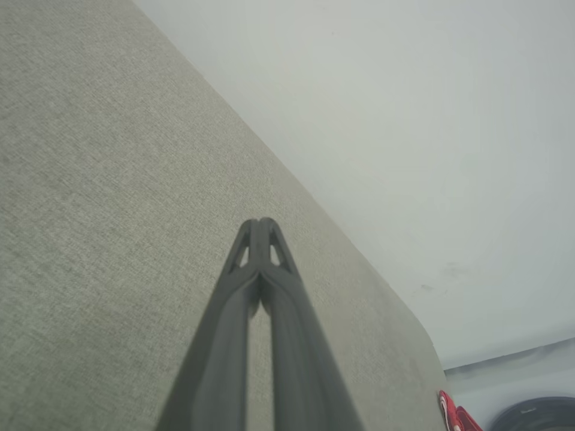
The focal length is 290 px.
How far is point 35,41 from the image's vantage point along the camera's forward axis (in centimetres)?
19.1

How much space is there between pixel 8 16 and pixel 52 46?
0.106 feet

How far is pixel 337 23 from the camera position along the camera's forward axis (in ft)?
1.674

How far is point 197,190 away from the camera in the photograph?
0.255 meters

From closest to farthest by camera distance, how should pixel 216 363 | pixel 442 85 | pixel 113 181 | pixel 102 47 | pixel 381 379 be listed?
pixel 216 363, pixel 113 181, pixel 102 47, pixel 381 379, pixel 442 85

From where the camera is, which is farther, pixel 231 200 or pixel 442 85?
pixel 442 85

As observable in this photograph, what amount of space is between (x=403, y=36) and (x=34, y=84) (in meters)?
0.560

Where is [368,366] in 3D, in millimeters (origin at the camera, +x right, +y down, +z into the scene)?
(94, 176, 346)

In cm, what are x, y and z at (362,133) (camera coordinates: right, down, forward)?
(16.0, -17.7, 62.7)

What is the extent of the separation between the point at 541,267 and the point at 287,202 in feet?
2.733

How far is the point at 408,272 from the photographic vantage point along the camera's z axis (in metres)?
0.871

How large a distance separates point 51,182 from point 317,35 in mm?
516

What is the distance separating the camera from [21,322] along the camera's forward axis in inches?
5.01

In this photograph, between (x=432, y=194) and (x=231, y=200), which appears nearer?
(x=231, y=200)

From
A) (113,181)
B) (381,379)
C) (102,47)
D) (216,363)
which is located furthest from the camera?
(381,379)

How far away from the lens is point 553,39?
1.648 feet

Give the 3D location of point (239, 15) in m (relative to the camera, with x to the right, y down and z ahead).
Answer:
(-0.086, -0.366, 0.513)

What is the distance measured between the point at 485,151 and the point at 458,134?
0.252ft

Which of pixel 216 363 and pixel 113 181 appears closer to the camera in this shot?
pixel 216 363

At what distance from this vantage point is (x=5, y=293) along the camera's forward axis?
0.415 feet

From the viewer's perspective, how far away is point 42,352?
13.0 centimetres

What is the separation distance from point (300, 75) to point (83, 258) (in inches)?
20.74

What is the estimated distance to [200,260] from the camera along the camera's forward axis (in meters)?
0.222
